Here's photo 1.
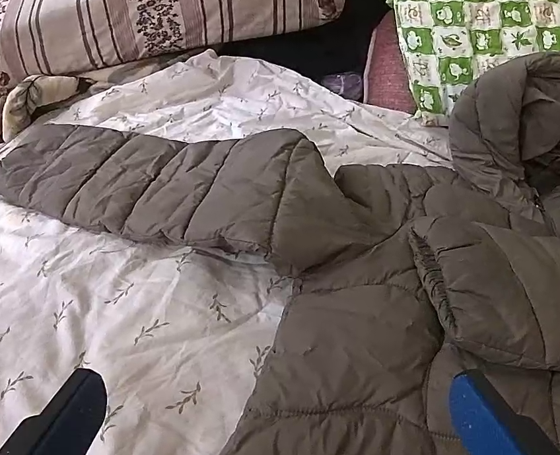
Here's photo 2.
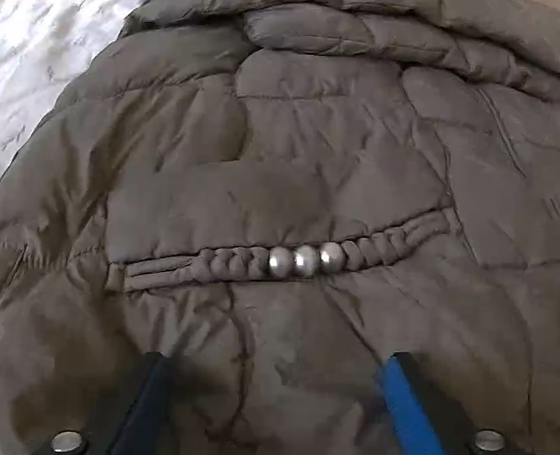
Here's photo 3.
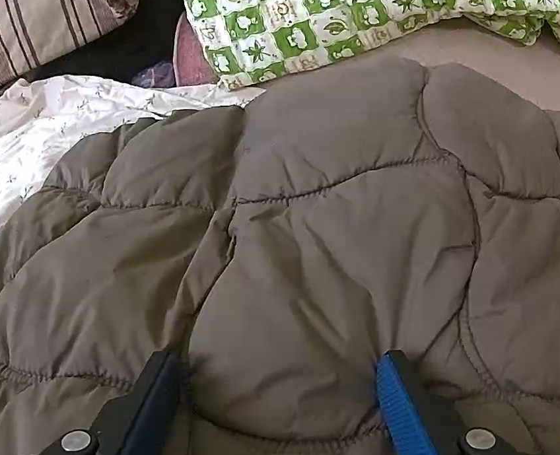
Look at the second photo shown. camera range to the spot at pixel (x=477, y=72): 24.4 cm
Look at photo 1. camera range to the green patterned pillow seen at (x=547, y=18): 39.8 cm
